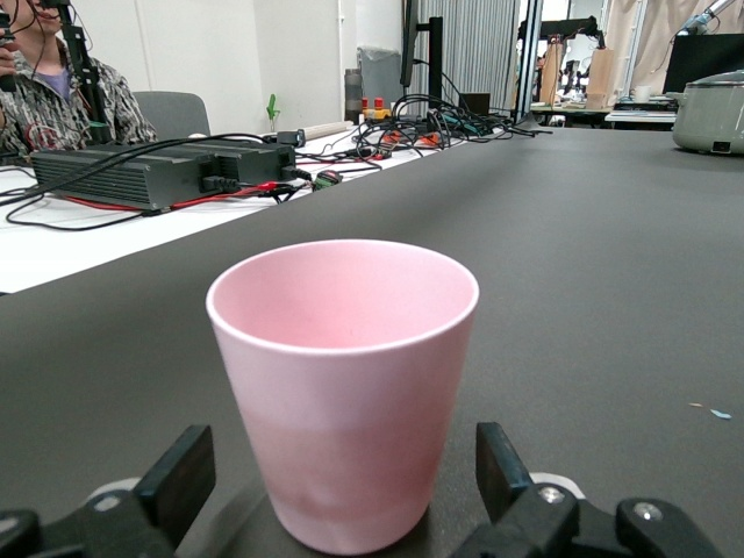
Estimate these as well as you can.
- How much does the pink cup @ (342,334) measure along its longest side (cm)? Digits only.
= 9.8
- What does the pink cup @ (342,334) measure across (cm)? Digits only.
= 6.2
- Tell me how far into the scene the pink cup @ (342,334) sits, measured from the camera. In cm, please. Digits only.
= 16.5
